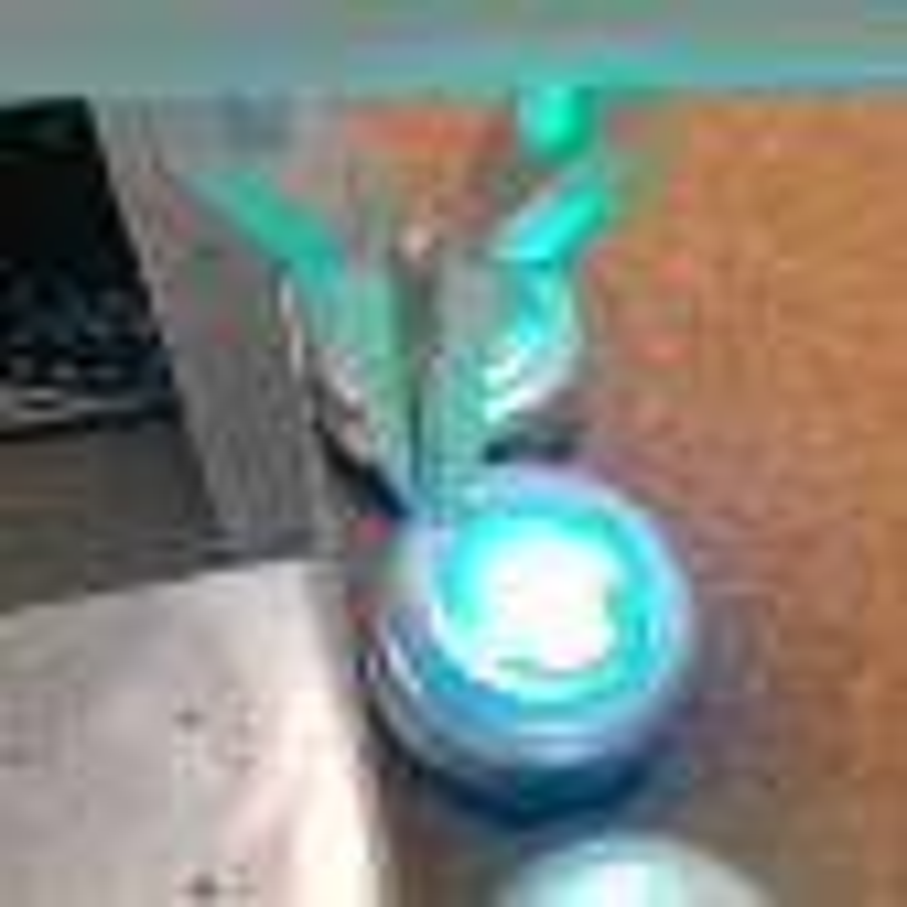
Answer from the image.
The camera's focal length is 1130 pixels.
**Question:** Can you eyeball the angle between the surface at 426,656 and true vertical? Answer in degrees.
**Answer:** 59°

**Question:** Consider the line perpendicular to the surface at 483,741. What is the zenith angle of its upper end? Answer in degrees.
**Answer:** 53°

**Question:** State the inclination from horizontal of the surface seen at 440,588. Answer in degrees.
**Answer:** 10°

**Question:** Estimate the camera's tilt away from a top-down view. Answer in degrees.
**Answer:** 34°

